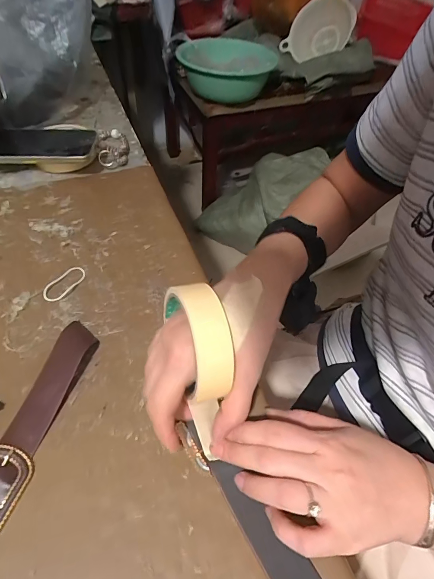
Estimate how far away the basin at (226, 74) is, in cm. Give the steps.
Opposite edges: (175, 52), (277, 64)
True size ≈ 33.7 cm
Apparent size = √((277 − 175)² + (64 − 52)²) = 103 px
Focal length ≈ 340 px
Depth = focal length × true size / apparent size = 340 × 33.7 / 103 = 111.2 cm
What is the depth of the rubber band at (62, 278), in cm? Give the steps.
Opposite edges: (44, 299), (84, 270)
True size ≈ 5.4 cm
Apparent size = √((84 − 44)² + (299 − 270)²) = 49 px
Depth = focal length × true size / apparent size = 340 × 5.4 / 49 = 37.5 cm
